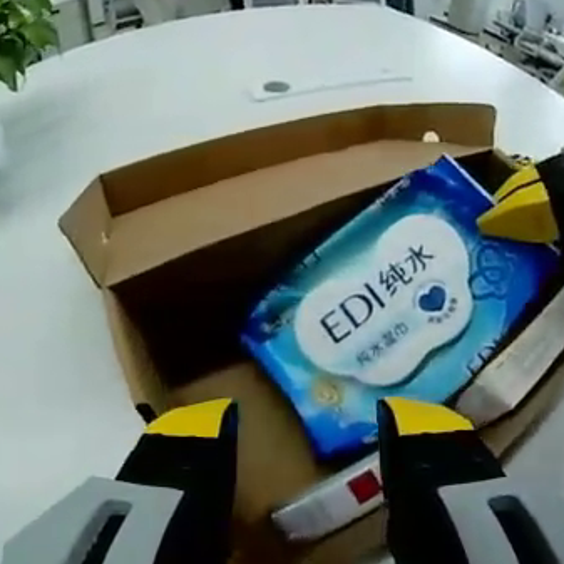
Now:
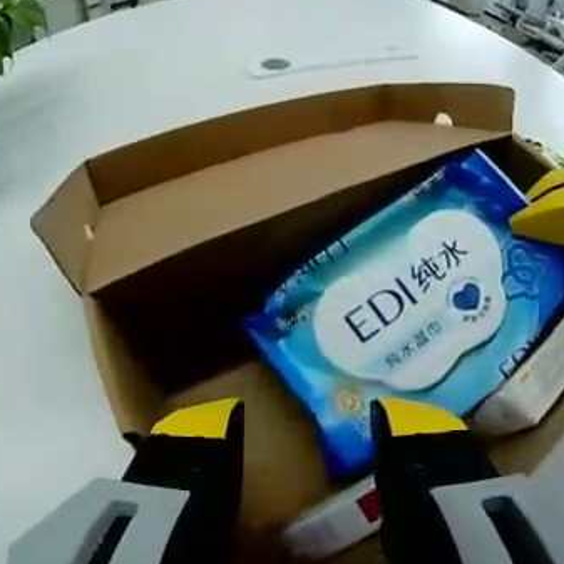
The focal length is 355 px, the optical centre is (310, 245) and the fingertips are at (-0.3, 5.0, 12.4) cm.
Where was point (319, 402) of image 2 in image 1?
[299, 395]
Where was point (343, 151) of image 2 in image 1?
[336, 167]
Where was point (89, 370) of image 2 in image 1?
[105, 360]
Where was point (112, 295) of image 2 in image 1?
[128, 291]
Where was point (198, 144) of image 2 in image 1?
[204, 162]
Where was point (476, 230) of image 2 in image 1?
[444, 233]
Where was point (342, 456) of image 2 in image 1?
[323, 442]
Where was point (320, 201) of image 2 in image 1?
[309, 209]
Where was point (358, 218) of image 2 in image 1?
[332, 229]
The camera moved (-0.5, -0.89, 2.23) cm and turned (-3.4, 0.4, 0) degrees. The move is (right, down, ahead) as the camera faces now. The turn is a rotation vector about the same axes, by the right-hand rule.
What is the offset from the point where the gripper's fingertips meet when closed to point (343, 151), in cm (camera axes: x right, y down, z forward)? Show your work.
Same point in image 1: (336, 167)
Lens distortion: small
Corrected for the turn = (336, 167) rotated by (3.4, -0.4, 0) degrees = (334, 145)
Disparity in x = 334 - 343 = -9 px, too small to triangulate
Depth by eye ≈ 24.8 cm
Right of the camera ≈ 2.4 cm
Down from the camera ≈ -6.8 cm
From the fingertips = (right, down, depth) - fingertips = (2.4, -6.8, 24.8) - (-0.3, 5.0, 12.4) = (2.7, -11.8, 12.4) cm
Between the fingers? no
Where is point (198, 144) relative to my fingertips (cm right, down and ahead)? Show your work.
Same point in image 1: (204, 162)
Lens distortion: small
Corrected for the turn = (204, 162) rotated by (3.4, -0.4, 0) degrees = (200, 139)
Disparity in y = 139 - 144 = -5 px, too small to triangulate
Depth by eye ≈ 26.9 cm
Right of the camera ≈ -9.1 cm
Down from the camera ≈ -8.2 cm
From the fingertips = (right, down, depth) - fingertips = (-9.1, -8.2, 26.9) - (-0.3, 5.0, 12.4) = (-8.8, -13.2, 14.5) cm
Between the fingers? no
